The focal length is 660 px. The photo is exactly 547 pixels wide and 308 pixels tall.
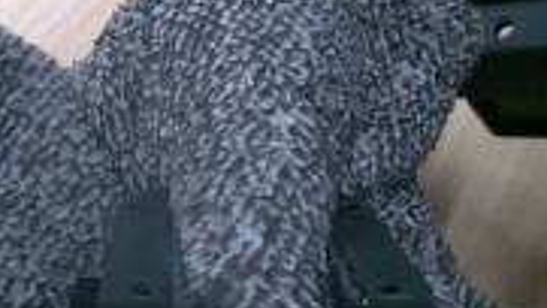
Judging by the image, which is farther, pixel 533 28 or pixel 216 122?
pixel 533 28

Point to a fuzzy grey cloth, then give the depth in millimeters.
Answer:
[200,176], 79 millimeters

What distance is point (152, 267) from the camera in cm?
7.0

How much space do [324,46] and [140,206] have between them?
32 millimetres

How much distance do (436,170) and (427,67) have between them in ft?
0.31

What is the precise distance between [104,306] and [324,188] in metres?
0.03

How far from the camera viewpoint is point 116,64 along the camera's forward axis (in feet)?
0.33

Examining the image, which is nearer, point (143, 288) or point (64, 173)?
point (143, 288)

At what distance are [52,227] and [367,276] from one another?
1.84 inches

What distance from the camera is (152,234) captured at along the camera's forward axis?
0.254 feet

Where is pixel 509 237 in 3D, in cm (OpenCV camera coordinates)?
(6.2, 2.3, 18.4)

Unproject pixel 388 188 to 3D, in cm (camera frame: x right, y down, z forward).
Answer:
(1.6, 0.5, 10.0)

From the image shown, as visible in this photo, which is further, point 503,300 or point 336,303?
point 503,300

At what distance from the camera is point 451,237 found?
180 mm

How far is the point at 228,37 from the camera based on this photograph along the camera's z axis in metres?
0.09

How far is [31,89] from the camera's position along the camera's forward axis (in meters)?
0.10

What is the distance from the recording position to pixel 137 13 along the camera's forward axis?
0.10 m

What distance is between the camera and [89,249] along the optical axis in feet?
0.30
